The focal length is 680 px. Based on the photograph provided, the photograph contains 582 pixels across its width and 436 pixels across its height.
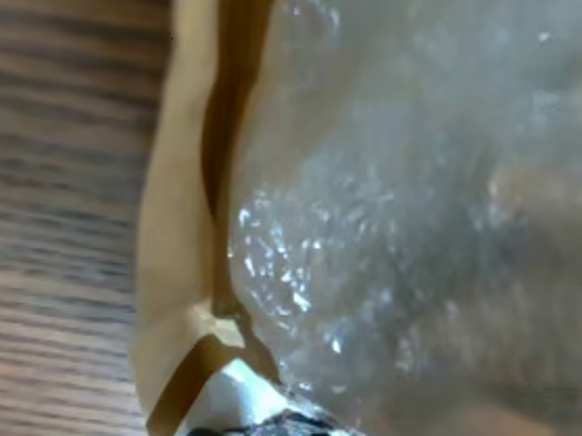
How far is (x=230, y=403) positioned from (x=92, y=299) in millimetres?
23

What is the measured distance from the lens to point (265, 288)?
3.11 inches

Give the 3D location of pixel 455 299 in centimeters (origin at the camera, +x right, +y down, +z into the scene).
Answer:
(1.9, 0.9, 7.9)

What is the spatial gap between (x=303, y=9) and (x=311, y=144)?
0.045 feet

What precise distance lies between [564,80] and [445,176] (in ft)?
0.05

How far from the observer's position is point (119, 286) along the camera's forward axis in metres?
0.08

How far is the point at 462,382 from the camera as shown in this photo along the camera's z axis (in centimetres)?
8.4

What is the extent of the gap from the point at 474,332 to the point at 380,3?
0.04 meters

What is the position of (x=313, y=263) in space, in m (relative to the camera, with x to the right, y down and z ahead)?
(0.002, 0.005, 0.077)

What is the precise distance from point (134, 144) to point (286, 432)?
0.143 ft

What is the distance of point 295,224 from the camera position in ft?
0.24

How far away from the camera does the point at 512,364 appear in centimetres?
8.3

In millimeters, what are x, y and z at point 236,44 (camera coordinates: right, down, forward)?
(-5, -17, 66)

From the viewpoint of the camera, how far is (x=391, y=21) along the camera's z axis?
0.06 m

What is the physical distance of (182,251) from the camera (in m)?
0.08

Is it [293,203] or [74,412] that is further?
[74,412]

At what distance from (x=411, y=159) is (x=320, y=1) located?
0.02 meters

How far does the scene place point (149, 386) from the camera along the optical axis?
9.2cm

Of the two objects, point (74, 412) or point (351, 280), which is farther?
point (74, 412)

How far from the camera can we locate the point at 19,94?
0.07m
